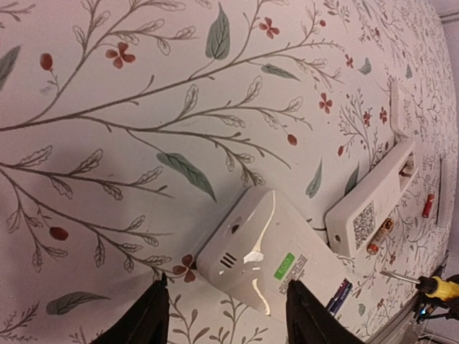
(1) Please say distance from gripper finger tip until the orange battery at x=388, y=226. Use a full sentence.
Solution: From the fingertips, the distance to the orange battery at x=388, y=226 comes to 188 millimetres.
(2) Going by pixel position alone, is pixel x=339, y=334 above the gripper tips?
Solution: No.
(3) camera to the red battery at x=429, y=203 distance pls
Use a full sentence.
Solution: Measured from the camera, the red battery at x=429, y=203 is 282 millimetres away.
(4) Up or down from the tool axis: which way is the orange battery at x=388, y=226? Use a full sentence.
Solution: To aim directly at the orange battery at x=388, y=226, the end effector must shift, in its own frame, down.
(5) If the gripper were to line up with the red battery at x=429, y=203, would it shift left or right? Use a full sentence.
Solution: To reach the red battery at x=429, y=203, the hand has to go right.
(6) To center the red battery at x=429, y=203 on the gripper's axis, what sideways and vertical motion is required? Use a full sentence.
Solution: To line the gripper up with the red battery at x=429, y=203 in its own frame, it should move 306 millimetres right and 83 millimetres down.
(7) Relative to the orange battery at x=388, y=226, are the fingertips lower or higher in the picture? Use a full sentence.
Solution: The fingertips are lower in the picture.
